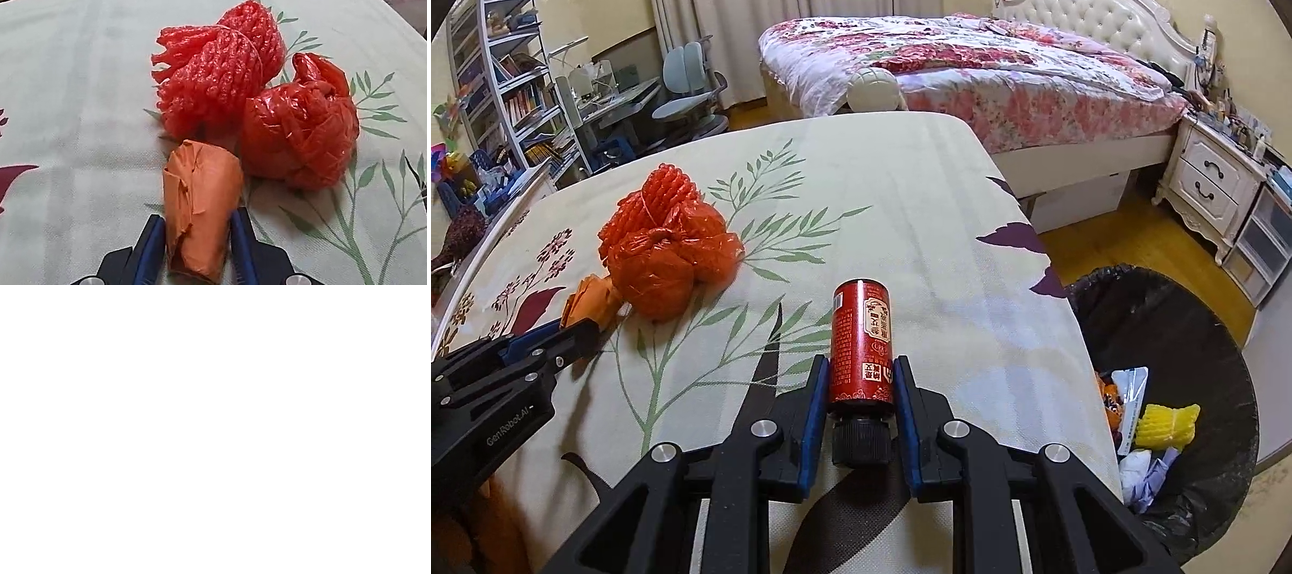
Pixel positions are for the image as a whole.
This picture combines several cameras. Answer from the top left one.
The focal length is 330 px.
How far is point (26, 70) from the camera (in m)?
0.206
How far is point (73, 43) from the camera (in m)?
0.228
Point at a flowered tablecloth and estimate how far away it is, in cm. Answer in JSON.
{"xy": [4, 59], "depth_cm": 21.9}
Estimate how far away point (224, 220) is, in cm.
11.8
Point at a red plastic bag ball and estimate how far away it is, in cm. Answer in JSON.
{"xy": [300, 129], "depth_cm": 12.1}
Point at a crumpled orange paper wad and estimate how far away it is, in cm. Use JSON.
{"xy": [200, 203], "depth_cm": 11.7}
